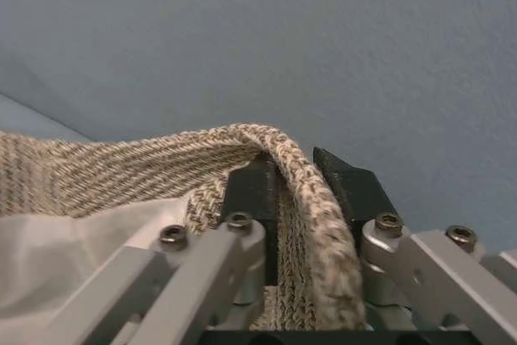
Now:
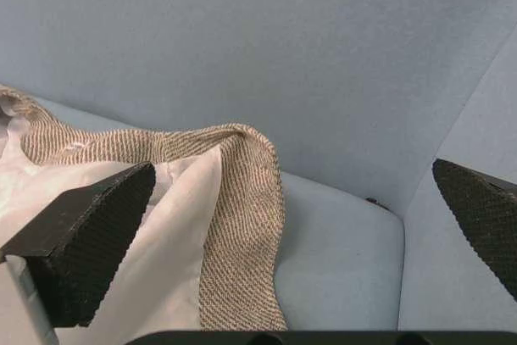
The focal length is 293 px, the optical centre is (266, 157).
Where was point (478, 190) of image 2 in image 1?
on the gripper
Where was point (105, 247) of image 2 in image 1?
on the gripper
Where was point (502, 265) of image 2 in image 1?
on the gripper
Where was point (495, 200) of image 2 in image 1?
on the gripper
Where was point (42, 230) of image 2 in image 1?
on the gripper
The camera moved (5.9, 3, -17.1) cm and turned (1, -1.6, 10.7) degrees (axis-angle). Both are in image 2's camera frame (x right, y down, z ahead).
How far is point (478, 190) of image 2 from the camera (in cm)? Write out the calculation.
Same point in image 1: it moves with the camera, so can't triangulate
Estimated depth ≈ 8.7 cm
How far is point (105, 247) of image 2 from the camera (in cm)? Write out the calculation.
Same point in image 1: it moves with the camera, so can't triangulate
Estimated depth ≈ 7.8 cm
